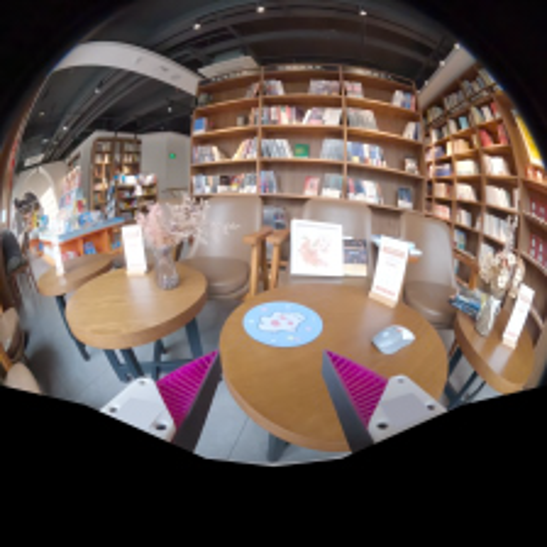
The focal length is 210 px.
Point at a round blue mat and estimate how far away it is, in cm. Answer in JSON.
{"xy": [284, 323], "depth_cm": 54.4}
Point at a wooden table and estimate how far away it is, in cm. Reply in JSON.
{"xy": [233, 367], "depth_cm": 39.0}
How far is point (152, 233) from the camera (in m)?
0.61
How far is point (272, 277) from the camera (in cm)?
115.1
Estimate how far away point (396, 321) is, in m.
0.55
